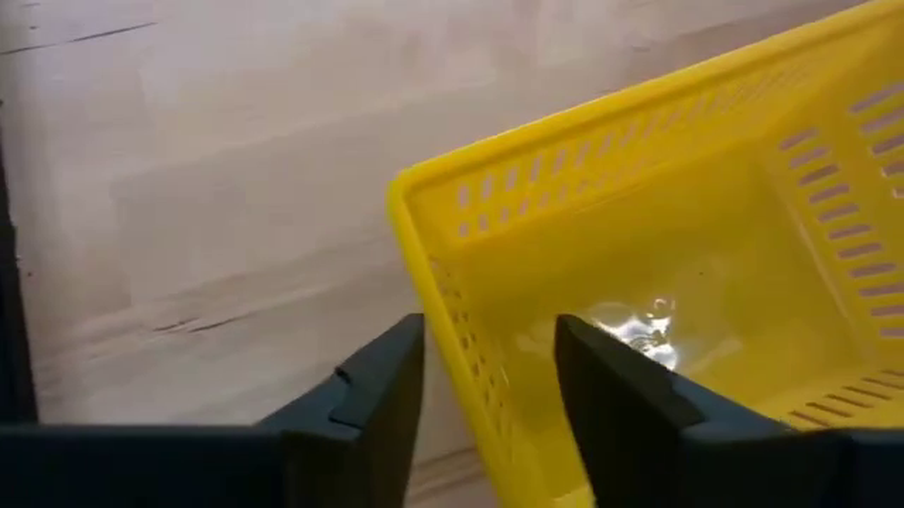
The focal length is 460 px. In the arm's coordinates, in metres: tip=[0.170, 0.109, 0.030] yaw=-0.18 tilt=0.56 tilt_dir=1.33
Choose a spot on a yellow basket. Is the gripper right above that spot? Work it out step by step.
Yellow basket: pixel (680, 213)
Spot straight below the gripper: (483, 342)
Offset right in the picture ≈ 0.074 m
Offset up in the picture ≈ 0.047 m
Picture right, in the arm's axes = (cos(yaw), sin(yaw)) = (cos(-0.18), sin(-0.18)) = (0.984, -0.179)
Picture up, in the arm's axes = (-sin(yaw), cos(yaw)) = (0.179, 0.984)
Move = offset right × picture right + offset up × picture up = 0.074 × (0.984, -0.179) + 0.047 × (0.179, 0.984) = (0.081, 0.033) m
New position = tip + move = (0.170, 0.109) + (0.081, 0.033) = (0.251, 0.142) m
Length of the move = √(0.081² + 0.033²) = 0.087 m
Lined up (within 0.02 m)? 0.087 ≥ 0.02, so no
